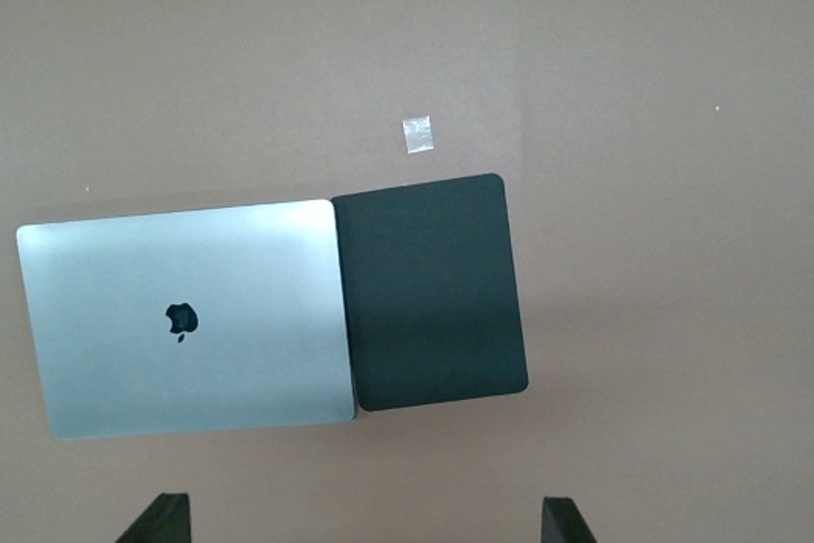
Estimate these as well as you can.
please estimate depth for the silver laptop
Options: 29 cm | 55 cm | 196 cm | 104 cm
55 cm
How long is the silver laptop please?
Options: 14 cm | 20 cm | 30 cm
30 cm
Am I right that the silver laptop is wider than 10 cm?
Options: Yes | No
Yes
